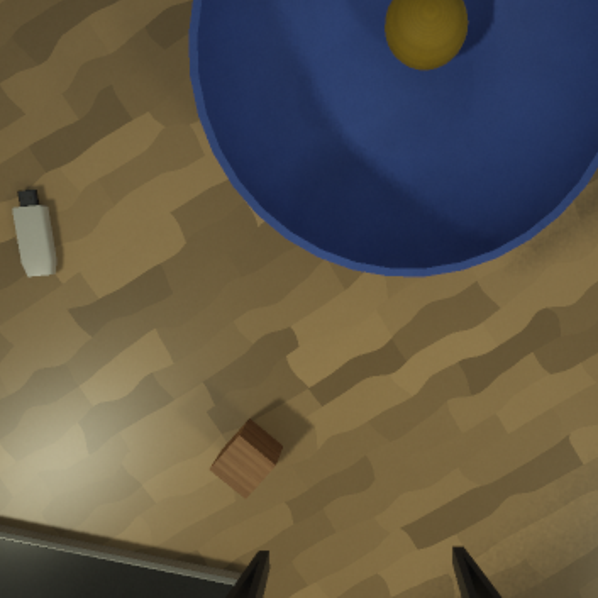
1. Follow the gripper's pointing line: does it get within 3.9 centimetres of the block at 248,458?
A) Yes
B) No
B)
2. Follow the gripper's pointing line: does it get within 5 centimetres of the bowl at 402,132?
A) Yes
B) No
B)
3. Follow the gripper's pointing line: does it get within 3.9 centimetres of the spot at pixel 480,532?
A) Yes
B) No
B)
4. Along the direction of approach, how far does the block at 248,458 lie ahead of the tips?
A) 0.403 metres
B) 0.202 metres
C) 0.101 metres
C)
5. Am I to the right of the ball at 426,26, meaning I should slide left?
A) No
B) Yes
A)
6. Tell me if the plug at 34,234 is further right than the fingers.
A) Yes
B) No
B)
